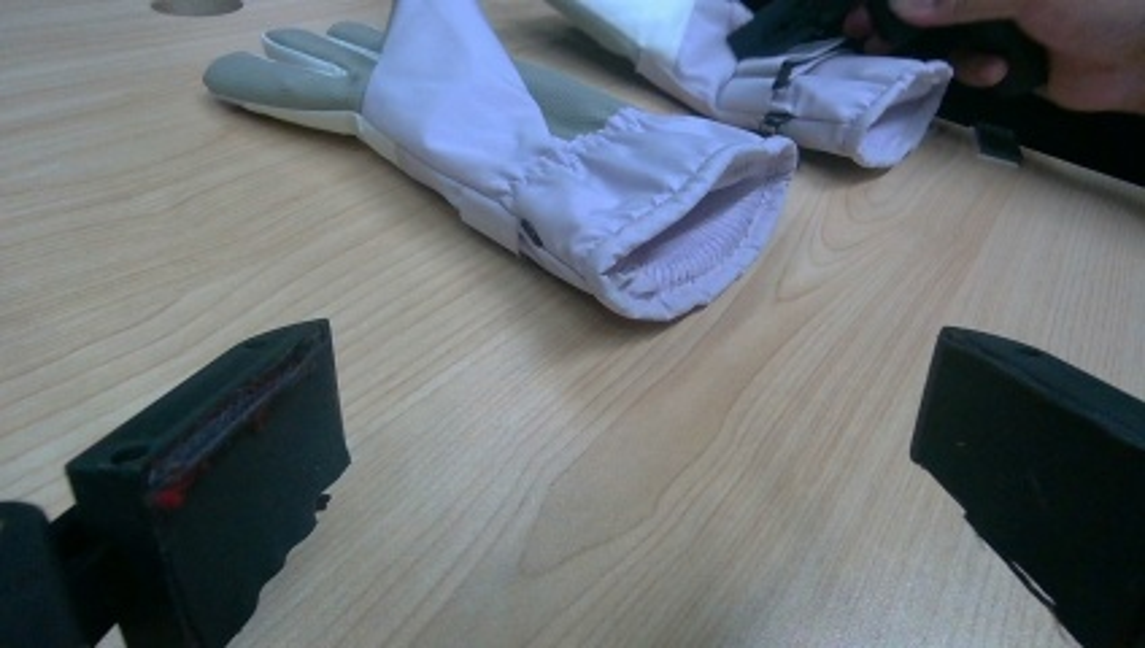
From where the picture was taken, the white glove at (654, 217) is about 172 millimeters away.
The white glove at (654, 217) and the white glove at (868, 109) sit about 148 millimeters from each other.
